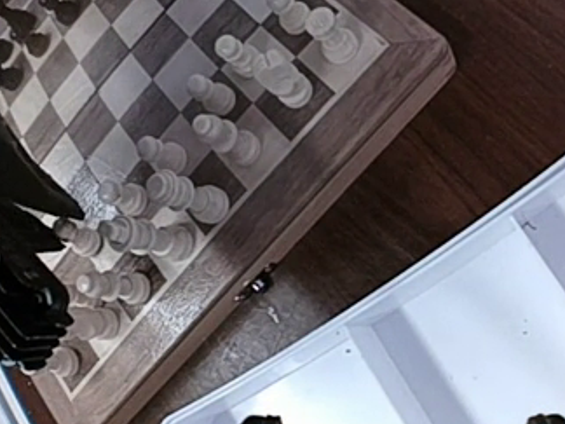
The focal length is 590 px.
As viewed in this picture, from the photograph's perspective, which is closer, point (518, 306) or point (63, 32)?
point (518, 306)

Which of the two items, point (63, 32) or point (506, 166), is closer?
point (506, 166)

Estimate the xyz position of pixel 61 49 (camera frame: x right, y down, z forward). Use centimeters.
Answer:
(-14.4, -9.8, 35.5)

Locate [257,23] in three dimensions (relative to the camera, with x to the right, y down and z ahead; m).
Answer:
(-0.014, -0.095, 0.293)

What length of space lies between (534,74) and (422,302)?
4.66 inches

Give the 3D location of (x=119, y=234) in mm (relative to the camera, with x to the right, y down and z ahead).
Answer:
(-69, 11, 247)

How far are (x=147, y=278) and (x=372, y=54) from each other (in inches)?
6.13

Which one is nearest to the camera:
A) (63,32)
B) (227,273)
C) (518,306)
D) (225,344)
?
(518,306)

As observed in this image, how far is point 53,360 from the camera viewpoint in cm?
29.6

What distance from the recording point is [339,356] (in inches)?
10.57

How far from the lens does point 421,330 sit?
0.835 feet

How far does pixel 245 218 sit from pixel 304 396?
0.088 metres

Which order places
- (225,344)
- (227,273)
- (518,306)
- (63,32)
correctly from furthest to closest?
(63,32)
(225,344)
(227,273)
(518,306)

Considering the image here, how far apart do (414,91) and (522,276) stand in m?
0.096

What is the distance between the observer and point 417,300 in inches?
10.13

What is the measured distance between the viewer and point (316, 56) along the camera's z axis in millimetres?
275

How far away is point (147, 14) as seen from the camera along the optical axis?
0.327m

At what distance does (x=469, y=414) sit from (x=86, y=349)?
19.7 cm

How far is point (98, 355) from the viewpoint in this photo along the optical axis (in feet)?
0.991

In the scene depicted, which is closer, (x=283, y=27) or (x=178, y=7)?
(x=283, y=27)

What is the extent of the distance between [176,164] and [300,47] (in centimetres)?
8.4

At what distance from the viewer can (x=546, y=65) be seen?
251 millimetres

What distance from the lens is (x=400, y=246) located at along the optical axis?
26.8 centimetres
